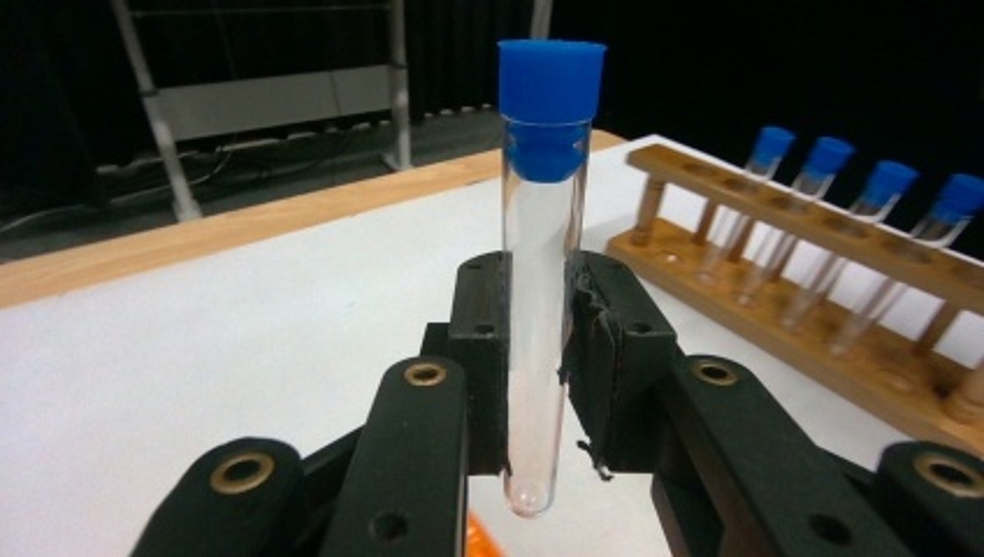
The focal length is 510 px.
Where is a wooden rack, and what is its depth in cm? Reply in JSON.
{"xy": [896, 377], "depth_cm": 28.3}
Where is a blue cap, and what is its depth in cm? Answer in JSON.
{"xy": [892, 177], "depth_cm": 24.7}
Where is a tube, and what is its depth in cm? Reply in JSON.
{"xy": [548, 68], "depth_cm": 6.0}
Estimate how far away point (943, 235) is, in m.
0.241
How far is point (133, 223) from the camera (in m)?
1.533
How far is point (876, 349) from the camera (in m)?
0.301
